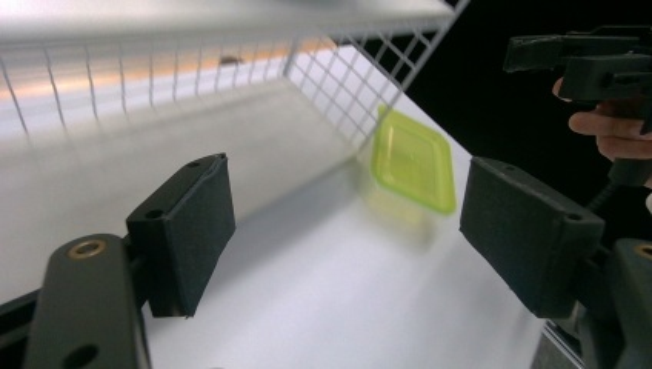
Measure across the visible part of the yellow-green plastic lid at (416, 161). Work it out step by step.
Physical size ≈ 11.1 cm
Edges: (373, 140), (454, 180)
Size in pixels = √((454 - 373)² + (180 - 140)²) = 90 px
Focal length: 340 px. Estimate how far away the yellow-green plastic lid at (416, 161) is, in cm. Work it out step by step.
Depth = focal length × physical size / size in pixels = 340 × 11.1 / 90 = 41.9 cm
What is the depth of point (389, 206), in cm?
40.9
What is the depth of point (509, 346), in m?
0.352
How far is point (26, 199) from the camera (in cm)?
23.7
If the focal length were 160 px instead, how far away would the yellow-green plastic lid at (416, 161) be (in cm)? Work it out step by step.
Depth = focal length × physical size / size in pixels = 160 × 11.1 / 90 = 19.7 cm
